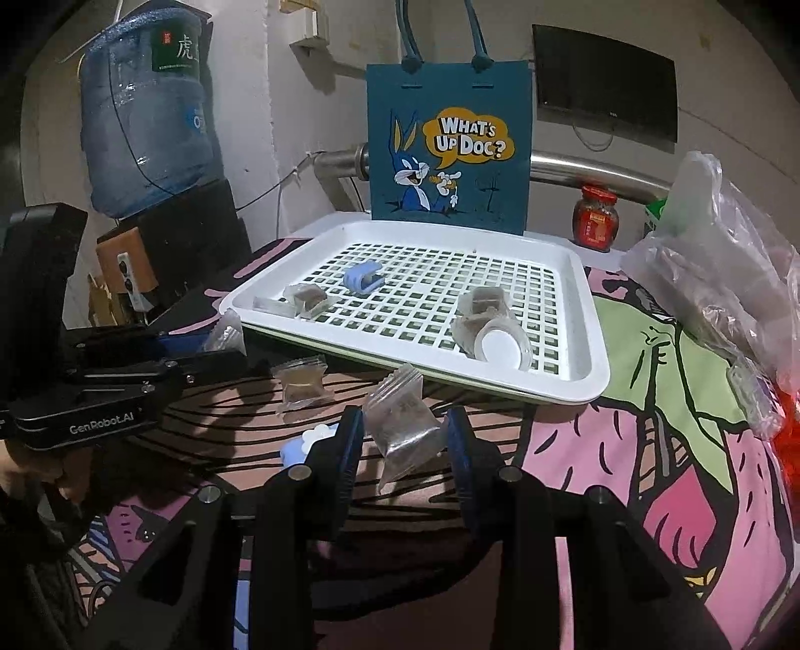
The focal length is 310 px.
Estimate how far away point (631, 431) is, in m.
0.158
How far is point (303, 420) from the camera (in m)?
0.188
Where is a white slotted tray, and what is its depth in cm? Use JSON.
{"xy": [431, 262], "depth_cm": 34.2}
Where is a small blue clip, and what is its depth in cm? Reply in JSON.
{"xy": [362, 280], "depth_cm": 28.0}
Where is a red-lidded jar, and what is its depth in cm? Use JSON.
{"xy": [595, 220], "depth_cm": 39.5}
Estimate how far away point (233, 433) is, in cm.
17.6
